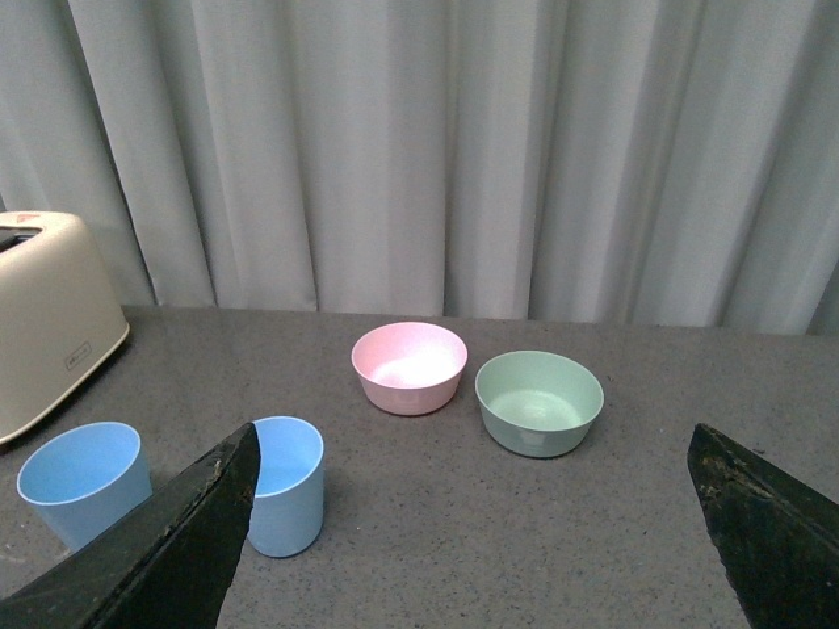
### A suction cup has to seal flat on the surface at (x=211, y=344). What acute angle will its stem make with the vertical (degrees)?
About 0°

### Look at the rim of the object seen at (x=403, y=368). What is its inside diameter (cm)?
About 11.5 cm

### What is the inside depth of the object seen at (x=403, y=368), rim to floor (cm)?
About 4.4 cm

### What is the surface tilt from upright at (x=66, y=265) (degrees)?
About 4°

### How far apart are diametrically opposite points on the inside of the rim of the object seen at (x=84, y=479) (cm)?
About 6.8 cm

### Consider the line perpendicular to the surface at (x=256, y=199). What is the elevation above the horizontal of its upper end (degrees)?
About 7°

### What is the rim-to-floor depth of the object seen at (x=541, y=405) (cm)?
About 4.5 cm

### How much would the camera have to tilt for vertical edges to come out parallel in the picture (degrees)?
About 30°

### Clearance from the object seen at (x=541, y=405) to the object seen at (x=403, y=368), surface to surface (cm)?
About 1.8 cm

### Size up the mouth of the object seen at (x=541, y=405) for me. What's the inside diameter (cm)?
About 11.3 cm

